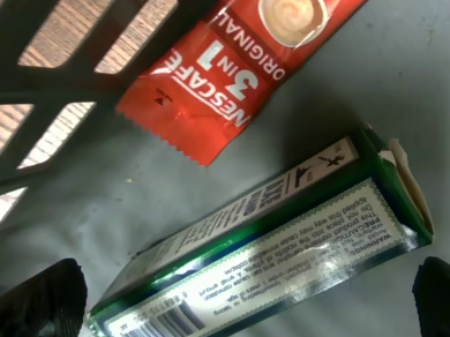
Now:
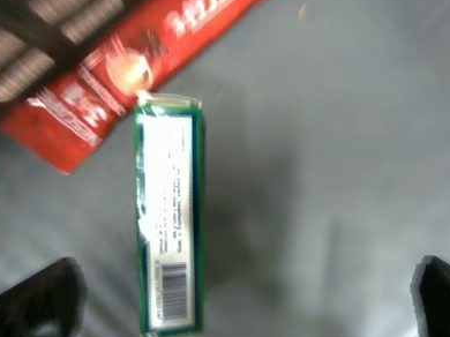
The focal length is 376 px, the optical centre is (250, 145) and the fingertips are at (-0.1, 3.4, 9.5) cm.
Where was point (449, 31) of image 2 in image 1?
out of view
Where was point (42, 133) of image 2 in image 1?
[170, 112]
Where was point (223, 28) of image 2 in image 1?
out of view
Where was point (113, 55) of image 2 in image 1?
out of view
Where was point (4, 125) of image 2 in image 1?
[122, 103]
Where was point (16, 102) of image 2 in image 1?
[135, 72]
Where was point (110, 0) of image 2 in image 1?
out of view
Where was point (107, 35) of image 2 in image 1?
out of view
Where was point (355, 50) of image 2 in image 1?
out of view
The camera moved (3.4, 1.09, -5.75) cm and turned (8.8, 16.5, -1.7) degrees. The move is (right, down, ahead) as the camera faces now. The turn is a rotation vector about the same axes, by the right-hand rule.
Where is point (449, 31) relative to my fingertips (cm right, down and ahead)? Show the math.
In image 1: out of view, so can't triangulate
Estimated depth ~ 19.5 cm
Right of the camera = (x - centre x) * depth / focal length = (449 - 250) * 19.5 / 376 = 10.3 cm
Down from the camera = (y - centre y) * depth / focal length = (31 - 145) * 19.5 / 376 = -5.9 cm
From the fingertips = (right, down, depth) - fingertips = (10.3, -5.9, 19.5) - (-0.1, 3.4, 9.5) = (10.4, -9.3, 10.0) cm
Is that point where the fingertips would close? no
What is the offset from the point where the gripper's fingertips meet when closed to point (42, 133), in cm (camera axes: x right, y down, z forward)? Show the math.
In image 1: (170, 112)
Lens distortion: small
Without the rotation = (170, 112) rotated by (-8.8, -16.5, 1.7) degrees = (46, 165)
Parallax in y = 165 - 133 = 32 px
Pixels from centre = 165 - 145 = 20 px
Depth = (focal length * move down - pixels from centre * move ahead) / parallax = (376 * 1.09 - 20 * (-5.75)) / 32 = (409.84 - (-115)) / 32 = 524.84 / 32 = 16.4 cm
Right of the camera = (x - centre x) * depth / focal length = (42 - 250) * 16.4 / 376 = -9.1 cm
Down from the camera = (y - centre y) * depth / focal length = (133 - 145) * 16.4 / 376 = -0.5 cm
From the fingertips = (right, down, depth) - fingertips = (-9.1, -0.5, 16.4) - (-0.1, 3.4, 9.5) = (-9.0, -3.9, 6.9) cm
Is that point where the fingertips would close? no
